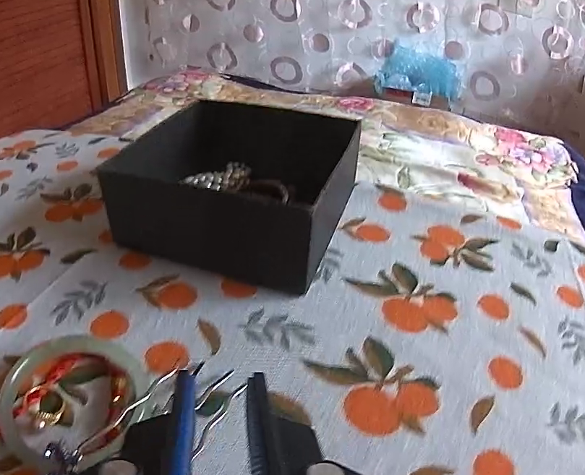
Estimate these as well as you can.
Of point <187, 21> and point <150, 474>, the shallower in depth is point <150, 474>.
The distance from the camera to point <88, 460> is 0.15 m.
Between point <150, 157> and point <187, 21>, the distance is 2.08 m.
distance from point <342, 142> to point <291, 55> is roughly 1.91 m
